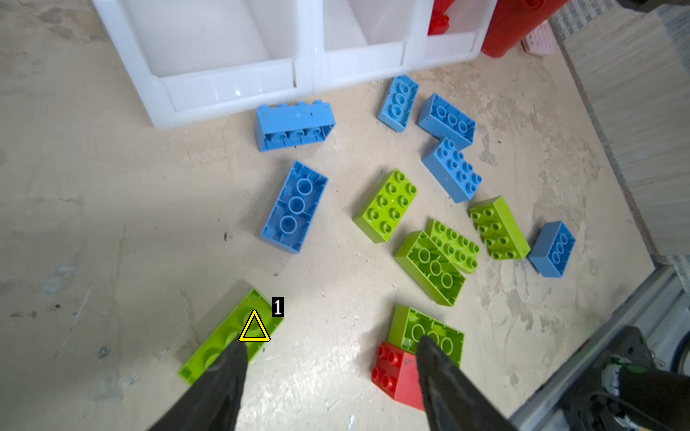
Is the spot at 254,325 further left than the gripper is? yes
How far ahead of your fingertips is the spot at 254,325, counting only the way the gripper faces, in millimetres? 59 mm
